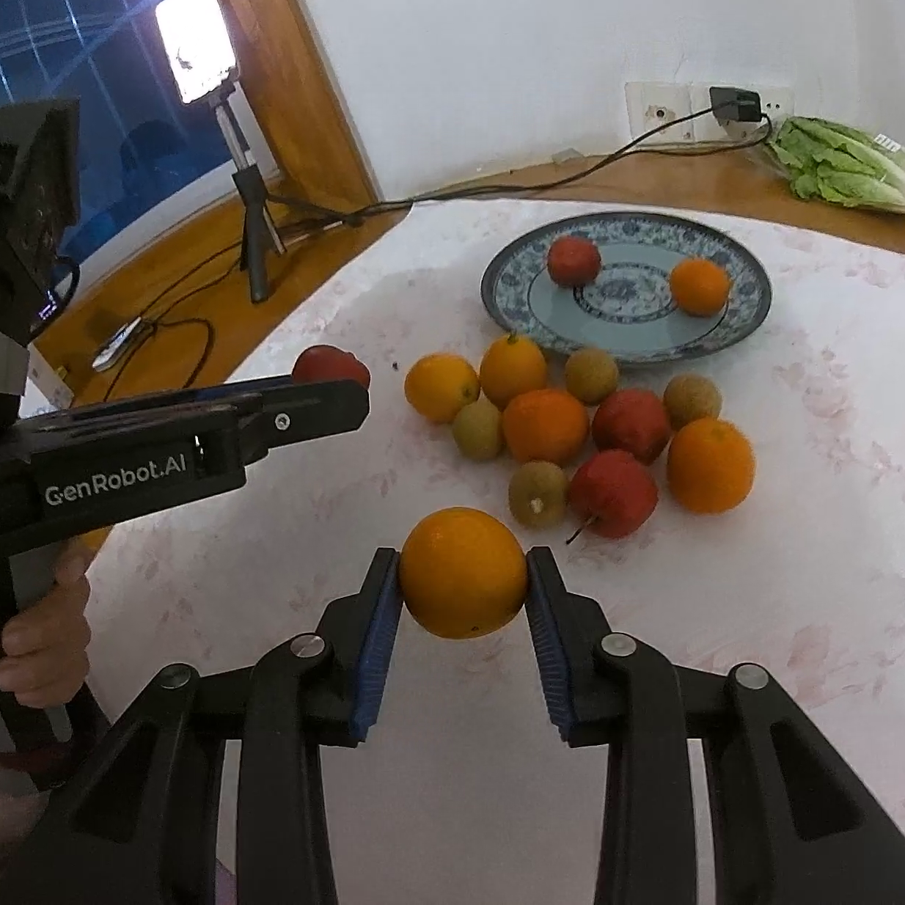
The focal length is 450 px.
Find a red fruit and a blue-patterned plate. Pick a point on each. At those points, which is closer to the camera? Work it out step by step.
Red fruit: pixel (613, 489), depth ≈ 14.8 cm
Blue-patterned plate: pixel (625, 314), depth ≈ 23.5 cm
Comparison: 14.8 < 23.5
Closer: red fruit
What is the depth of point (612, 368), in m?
0.178
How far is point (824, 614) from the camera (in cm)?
11.6
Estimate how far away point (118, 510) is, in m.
0.070
